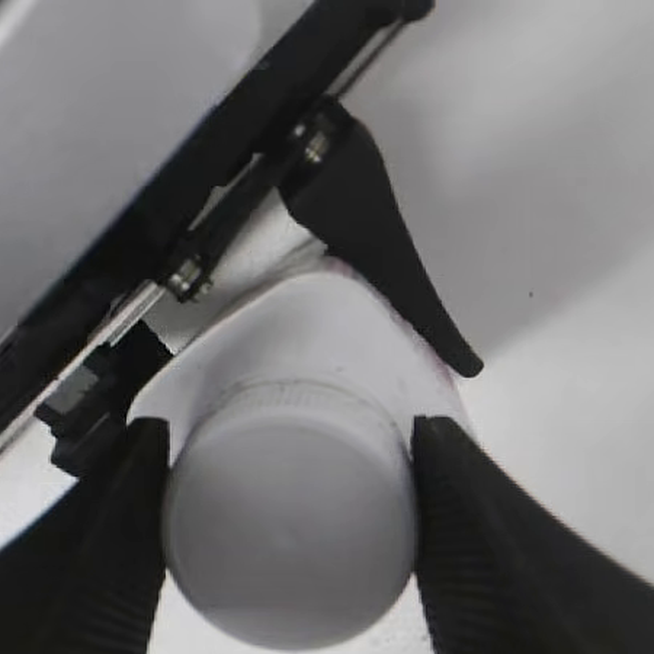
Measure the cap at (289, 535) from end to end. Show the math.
Actual span ≈ 4.1 cm
Edges: (289, 380), (289, 648)
Span in the image = 648 - 380 = 268 px
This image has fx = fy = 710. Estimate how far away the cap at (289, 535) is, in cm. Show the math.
Depth = focal length · actual span / span in the image = 710 · 4.1 / 268 = 10.9 cm
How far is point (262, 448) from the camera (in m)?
0.104
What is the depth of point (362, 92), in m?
0.217
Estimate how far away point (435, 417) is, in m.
0.116
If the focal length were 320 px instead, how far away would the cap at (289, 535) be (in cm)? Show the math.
Depth = focal length · actual span / span in the image = 320 · 4.1 / 268 = 4.9 cm
